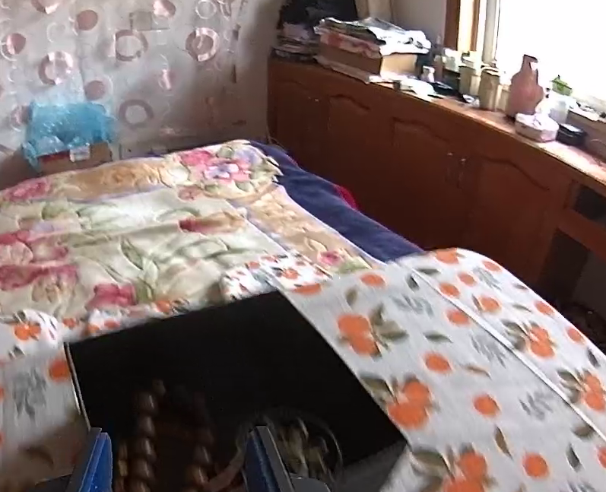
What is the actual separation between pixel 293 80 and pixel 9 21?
124.9cm

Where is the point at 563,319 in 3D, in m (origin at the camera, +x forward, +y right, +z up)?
(0.407, 0.260, -0.058)

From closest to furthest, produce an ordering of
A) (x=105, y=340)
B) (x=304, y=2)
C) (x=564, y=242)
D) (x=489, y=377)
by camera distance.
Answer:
1. (x=105, y=340)
2. (x=489, y=377)
3. (x=564, y=242)
4. (x=304, y=2)

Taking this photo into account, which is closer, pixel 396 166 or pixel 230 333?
pixel 230 333

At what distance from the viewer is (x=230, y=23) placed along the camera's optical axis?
1.965 m

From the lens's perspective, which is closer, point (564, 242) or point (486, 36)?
point (564, 242)

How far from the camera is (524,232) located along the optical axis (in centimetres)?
132.2

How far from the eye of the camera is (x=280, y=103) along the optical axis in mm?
2207

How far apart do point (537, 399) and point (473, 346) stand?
0.068m

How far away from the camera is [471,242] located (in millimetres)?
1503

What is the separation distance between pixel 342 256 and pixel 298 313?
74.5 cm

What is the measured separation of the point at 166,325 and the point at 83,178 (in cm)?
112.9

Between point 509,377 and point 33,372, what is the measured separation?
1.123ft

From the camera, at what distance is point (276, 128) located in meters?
2.298

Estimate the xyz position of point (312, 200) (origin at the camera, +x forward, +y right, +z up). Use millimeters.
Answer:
(1255, 27, 122)

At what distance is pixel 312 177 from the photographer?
136.7 cm

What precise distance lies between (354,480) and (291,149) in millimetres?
2131

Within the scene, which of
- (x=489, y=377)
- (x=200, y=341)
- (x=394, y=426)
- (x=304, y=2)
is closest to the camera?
(x=394, y=426)

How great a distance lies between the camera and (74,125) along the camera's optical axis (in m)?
1.732

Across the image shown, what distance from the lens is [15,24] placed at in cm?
145.9

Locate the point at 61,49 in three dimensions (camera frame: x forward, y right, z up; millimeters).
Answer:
(1632, -924, 856)

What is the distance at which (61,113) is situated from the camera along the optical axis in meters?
1.715

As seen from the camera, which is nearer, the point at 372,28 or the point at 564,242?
the point at 564,242
